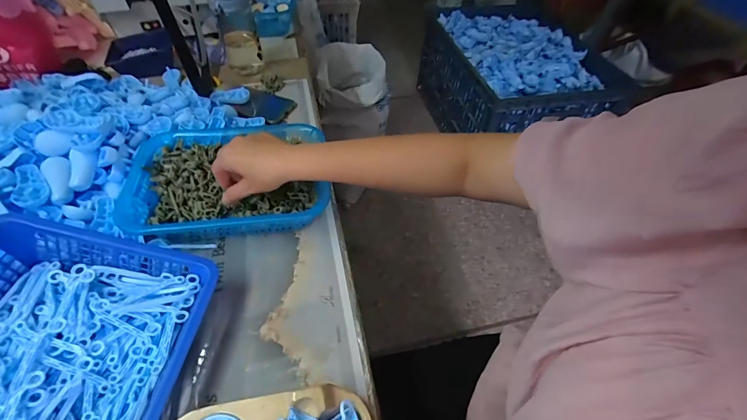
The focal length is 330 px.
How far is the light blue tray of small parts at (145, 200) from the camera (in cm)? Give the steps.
Opposite edges: (114, 202), (330, 186)
Physical span ~ 30.7 cm
Apparent span = sqrt((330 - 114)**2 + (202 - 186)**2) = 217 px
Distance from the camera = focal length * physical span / apparent span = 330 * 30.7 / 217 = 46.7 cm
